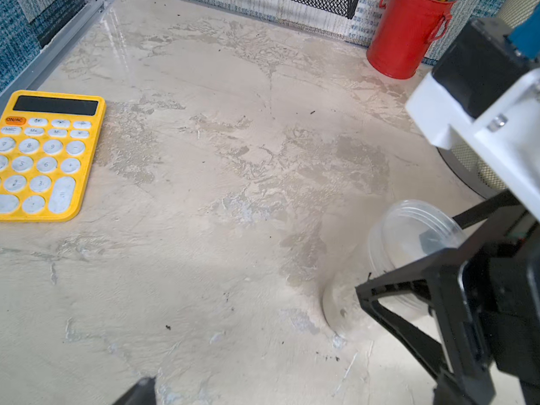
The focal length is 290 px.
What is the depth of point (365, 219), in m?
0.314
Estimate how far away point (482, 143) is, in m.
0.106
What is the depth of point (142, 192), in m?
0.277
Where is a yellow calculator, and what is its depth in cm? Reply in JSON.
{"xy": [28, 183], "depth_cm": 25.6}
